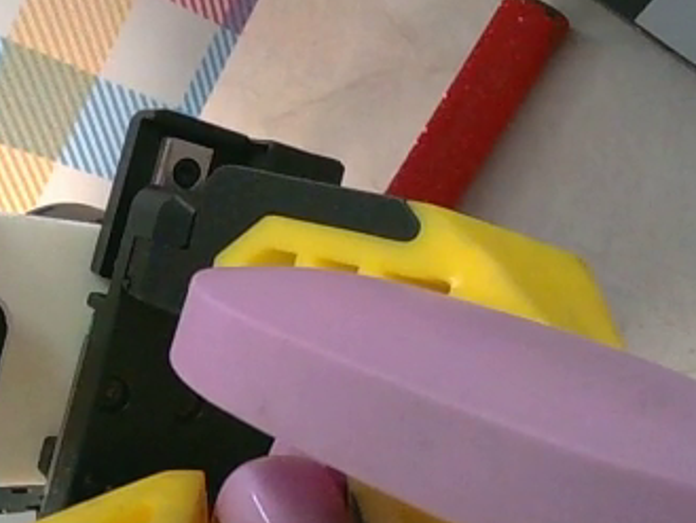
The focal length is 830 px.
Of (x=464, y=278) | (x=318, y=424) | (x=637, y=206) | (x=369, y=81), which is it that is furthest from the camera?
(x=369, y=81)

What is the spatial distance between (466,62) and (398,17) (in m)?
0.118

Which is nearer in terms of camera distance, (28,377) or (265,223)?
(265,223)

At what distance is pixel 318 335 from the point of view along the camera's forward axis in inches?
2.80

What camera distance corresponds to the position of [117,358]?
142mm

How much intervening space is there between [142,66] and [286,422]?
27.79 inches

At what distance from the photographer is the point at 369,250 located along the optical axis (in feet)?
0.376

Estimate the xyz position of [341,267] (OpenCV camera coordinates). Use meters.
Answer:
(-0.001, 0.001, 0.118)

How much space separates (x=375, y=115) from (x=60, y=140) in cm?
31.4

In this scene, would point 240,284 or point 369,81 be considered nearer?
point 240,284

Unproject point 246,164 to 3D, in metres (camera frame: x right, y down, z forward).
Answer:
(-0.020, -0.020, 0.165)

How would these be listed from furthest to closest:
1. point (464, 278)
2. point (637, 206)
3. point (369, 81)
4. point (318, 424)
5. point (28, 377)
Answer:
point (369, 81), point (637, 206), point (28, 377), point (464, 278), point (318, 424)

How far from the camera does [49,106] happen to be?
0.692m

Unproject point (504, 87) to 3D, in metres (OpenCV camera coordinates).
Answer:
(0.085, -0.095, 0.459)

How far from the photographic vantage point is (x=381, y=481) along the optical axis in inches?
2.49

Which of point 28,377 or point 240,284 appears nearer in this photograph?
point 240,284

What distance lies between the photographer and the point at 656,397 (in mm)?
72

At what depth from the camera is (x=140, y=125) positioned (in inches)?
6.02

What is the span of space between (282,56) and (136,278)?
21.19 inches

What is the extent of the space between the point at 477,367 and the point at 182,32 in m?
0.712

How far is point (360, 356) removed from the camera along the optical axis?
0.067m

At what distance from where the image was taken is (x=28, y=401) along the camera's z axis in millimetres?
151

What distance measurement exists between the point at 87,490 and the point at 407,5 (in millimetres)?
477
